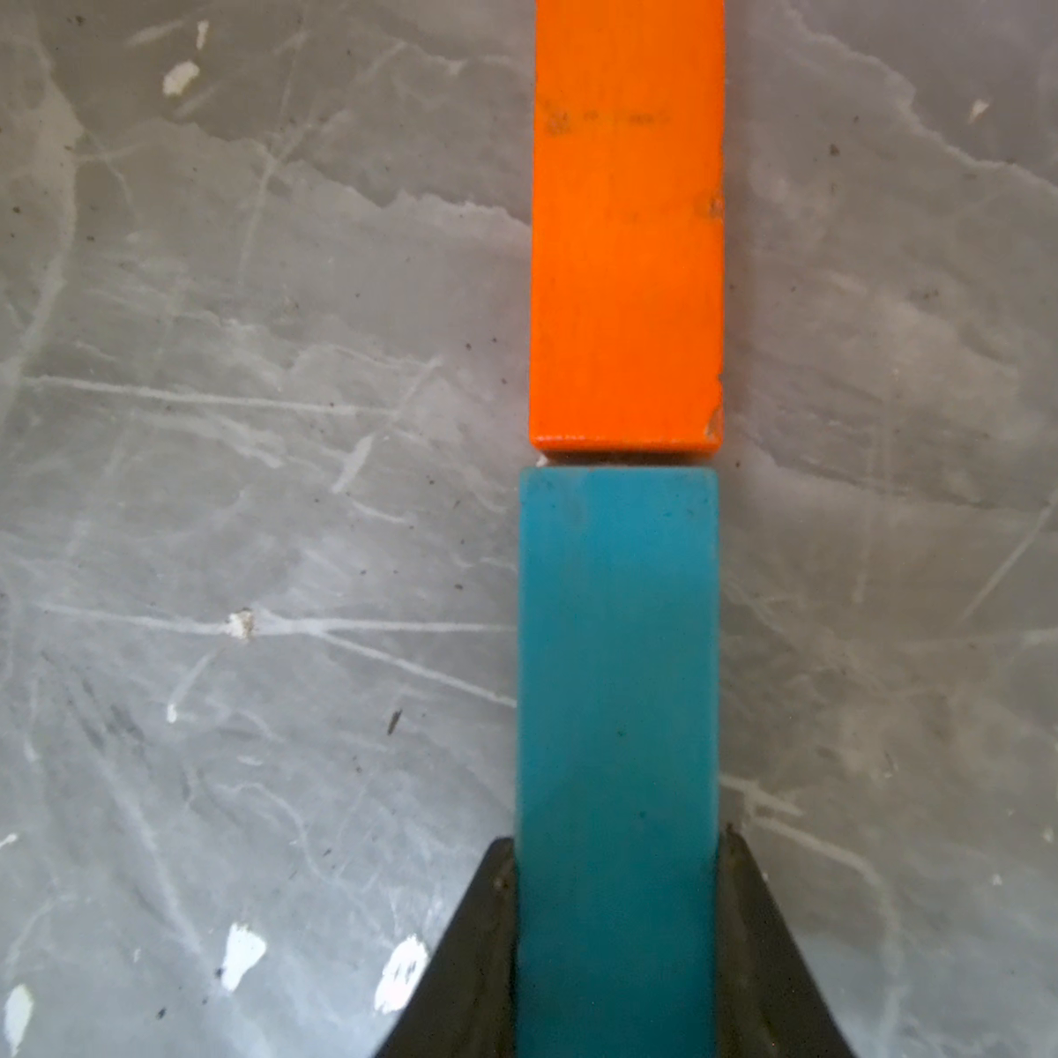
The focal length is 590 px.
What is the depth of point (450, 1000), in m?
0.064
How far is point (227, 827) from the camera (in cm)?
10.4
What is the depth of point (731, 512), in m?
0.100
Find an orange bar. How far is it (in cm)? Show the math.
Position in the image: (625, 310)
Opposite edges: (533, 224), (722, 226)
Apparent size = sqrt((722 - 533)^2 + (226 - 224)^2) = 189 px
Real size ≈ 2.8 cm
Depth = focal length * real size / apparent size = 590 * 2.8 / 189 = 8.7 cm
